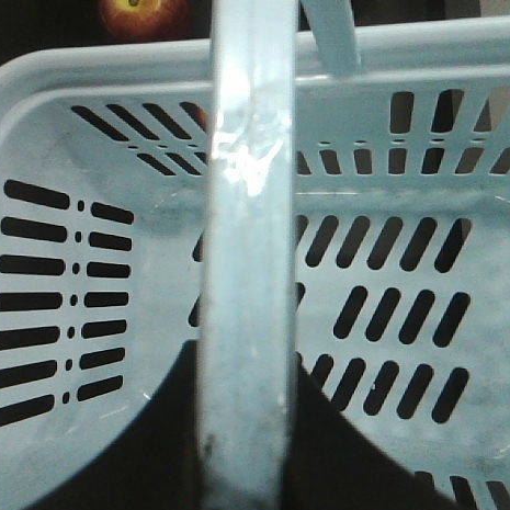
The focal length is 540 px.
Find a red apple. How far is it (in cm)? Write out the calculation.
Location: (132, 21)
Endpoints: (102, 21), (190, 21)
Size in the image = 190 - 102 = 88 px
True size ≈ 7.5 cm
Distance = focal length · true size / size in the image = 540 · 7.5 / 88 = 46.0 cm
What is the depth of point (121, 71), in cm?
21.0
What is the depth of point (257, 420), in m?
0.082
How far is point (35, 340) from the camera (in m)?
0.277
